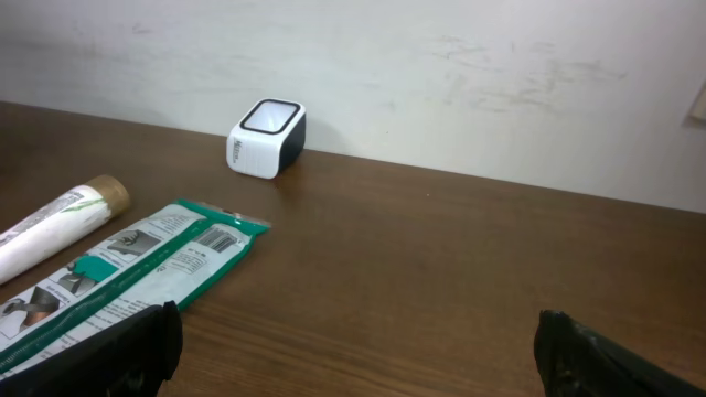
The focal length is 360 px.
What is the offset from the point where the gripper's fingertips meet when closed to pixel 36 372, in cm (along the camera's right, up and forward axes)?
(-5.3, 0.5, -3.4)

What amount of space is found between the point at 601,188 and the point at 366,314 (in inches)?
18.48

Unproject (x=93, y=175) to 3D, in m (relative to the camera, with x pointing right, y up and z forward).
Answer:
(-0.369, 0.031, 0.510)

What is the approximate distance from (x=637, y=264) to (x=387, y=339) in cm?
33.4

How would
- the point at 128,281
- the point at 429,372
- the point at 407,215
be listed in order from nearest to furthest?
the point at 429,372 < the point at 128,281 < the point at 407,215

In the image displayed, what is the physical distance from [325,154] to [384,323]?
377 millimetres

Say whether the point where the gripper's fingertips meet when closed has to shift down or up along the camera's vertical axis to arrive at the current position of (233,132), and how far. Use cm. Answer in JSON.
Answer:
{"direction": "up", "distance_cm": 13.1}

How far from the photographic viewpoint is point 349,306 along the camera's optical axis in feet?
1.09

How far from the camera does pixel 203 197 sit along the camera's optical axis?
480 millimetres

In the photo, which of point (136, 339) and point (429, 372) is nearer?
point (136, 339)

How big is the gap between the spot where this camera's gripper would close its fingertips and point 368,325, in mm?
232

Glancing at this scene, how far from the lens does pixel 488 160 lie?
0.59m

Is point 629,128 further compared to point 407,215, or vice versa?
point 629,128

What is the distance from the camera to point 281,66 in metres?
0.60

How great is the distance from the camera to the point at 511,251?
0.42 m

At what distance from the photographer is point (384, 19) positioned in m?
0.53

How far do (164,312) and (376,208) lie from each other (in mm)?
405

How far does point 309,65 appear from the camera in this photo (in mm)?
588

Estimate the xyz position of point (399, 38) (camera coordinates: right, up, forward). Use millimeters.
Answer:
(75, 239, 537)

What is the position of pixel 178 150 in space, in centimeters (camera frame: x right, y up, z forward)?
(-29.3, 8.0, 60.9)

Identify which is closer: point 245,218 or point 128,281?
point 128,281

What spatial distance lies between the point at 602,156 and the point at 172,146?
2.309ft

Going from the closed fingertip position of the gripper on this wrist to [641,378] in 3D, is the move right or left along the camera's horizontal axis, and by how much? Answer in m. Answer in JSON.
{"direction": "right", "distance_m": 0.051}

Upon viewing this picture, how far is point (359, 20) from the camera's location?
21.22 inches

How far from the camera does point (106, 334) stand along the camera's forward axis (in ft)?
0.24

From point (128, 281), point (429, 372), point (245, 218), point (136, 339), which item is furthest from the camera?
point (245, 218)

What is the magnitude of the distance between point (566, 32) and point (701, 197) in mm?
330
